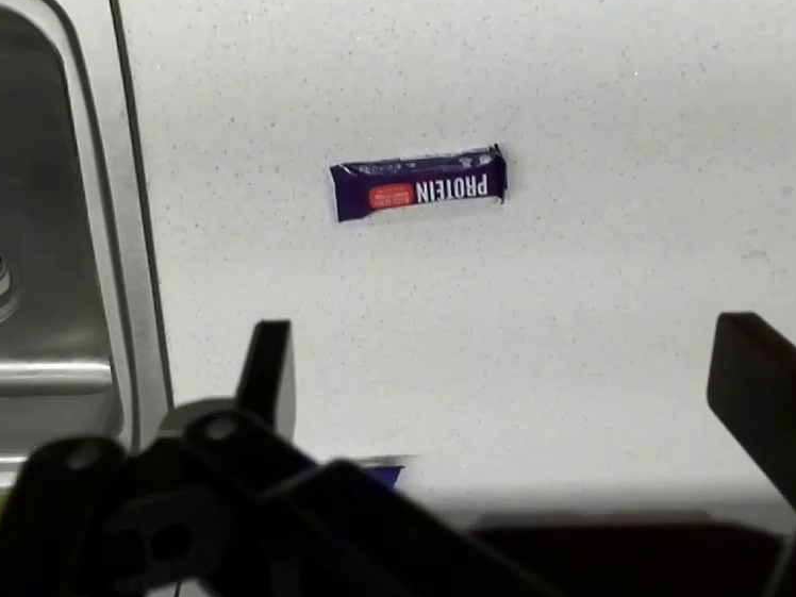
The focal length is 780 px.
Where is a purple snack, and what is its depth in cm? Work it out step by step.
Pixel: (394, 183)
Edge pixels: (335, 193), (506, 170)
Span in the image = sqrt((506 - 335)^2 + (193 - 170)^2) = 173 px
Actual span ≈ 13.8 cm
Distance = focal length * actual span / span in the image = 780 * 13.8 / 173 = 62.2 cm
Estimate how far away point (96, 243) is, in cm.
64.8
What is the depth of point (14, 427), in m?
0.789
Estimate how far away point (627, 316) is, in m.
0.700
